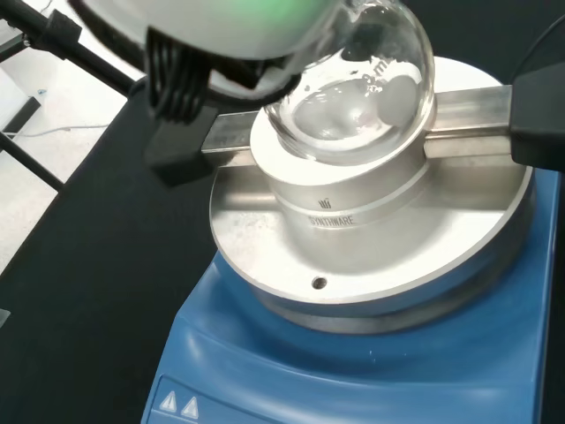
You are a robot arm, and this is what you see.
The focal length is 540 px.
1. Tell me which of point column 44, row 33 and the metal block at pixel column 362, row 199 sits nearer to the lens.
The metal block at pixel column 362, row 199
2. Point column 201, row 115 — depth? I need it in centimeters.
About 26.0 cm
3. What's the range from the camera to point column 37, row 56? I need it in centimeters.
About 250.7 cm
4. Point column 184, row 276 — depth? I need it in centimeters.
About 35.9 cm
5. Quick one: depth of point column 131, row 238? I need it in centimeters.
About 40.2 cm
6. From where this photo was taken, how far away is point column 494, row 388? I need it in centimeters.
About 18.8 cm
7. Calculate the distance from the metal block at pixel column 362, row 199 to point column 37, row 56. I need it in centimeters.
About 268.0 cm
